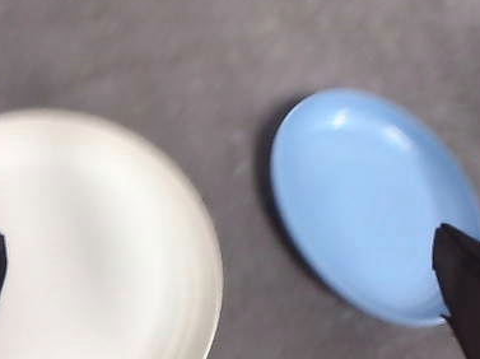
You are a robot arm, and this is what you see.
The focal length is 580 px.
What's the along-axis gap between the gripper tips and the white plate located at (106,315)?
~180 mm

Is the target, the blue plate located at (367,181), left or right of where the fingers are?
right

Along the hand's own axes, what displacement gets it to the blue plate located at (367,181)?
right 123 mm, then down 163 mm, then forward 335 mm

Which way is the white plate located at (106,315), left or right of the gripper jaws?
left

